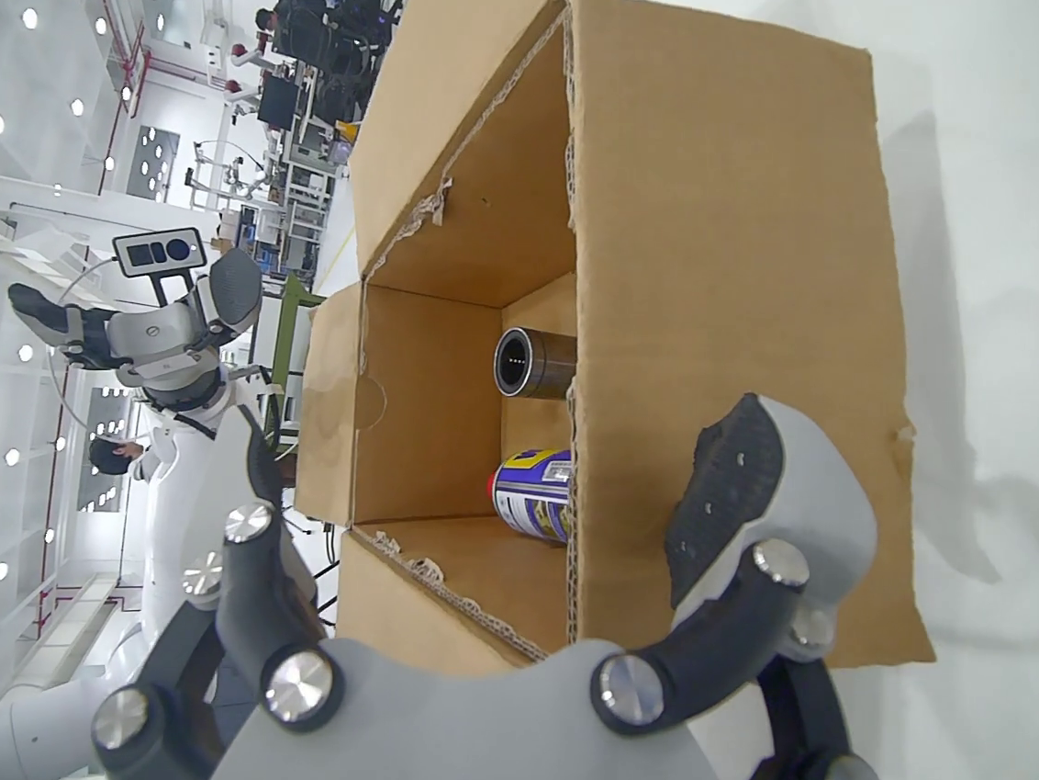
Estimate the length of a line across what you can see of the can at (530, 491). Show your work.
True size ≈ 6.0 cm
Edges: (528, 535), (532, 450)
Size in pixels = √((532 - 528)² + (535 - 450)²) = 85 px
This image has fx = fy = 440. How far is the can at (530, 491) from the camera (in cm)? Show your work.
Depth = focal length · true size / size in pixels = 440 · 6.0 / 85 = 31.1 cm
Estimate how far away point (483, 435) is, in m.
0.465
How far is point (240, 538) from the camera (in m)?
0.079
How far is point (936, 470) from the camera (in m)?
0.168
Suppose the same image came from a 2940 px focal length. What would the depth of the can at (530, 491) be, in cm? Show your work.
Depth = focal length · true size / size in pixels = 2940 · 6.0 / 85 = 207.5 cm
